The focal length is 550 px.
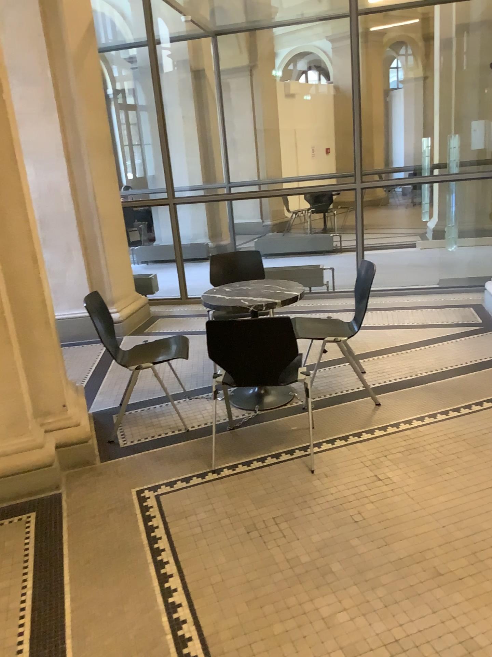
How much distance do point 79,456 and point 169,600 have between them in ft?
3.68

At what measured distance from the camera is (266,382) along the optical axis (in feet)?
8.77

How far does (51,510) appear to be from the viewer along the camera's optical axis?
8.48 ft

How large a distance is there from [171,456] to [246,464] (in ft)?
1.42

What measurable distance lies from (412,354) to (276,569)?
2.39m

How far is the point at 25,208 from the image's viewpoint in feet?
8.97

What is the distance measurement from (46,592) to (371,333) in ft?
10.6

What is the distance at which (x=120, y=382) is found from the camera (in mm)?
4109

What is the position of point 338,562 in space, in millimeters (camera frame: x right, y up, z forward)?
(356, -915, 2076)

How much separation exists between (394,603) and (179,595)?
76 cm

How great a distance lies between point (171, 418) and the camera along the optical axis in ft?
11.1

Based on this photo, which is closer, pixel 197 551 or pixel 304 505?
pixel 197 551

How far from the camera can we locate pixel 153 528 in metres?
2.36

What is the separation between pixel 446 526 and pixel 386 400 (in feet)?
3.99

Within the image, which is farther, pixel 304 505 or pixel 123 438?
pixel 123 438

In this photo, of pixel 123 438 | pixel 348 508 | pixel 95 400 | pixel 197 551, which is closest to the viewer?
pixel 197 551

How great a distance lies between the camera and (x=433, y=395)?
3371 mm

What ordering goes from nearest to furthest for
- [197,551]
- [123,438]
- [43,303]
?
[197,551]
[43,303]
[123,438]

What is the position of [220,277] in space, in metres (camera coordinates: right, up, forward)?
(-0.19, 0.34, 4.27)

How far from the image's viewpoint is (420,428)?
2996 mm

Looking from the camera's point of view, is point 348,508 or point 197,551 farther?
point 348,508

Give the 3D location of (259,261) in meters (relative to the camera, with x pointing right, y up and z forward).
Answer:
(0.11, 0.48, 4.40)

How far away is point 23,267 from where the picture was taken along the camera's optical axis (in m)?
2.70
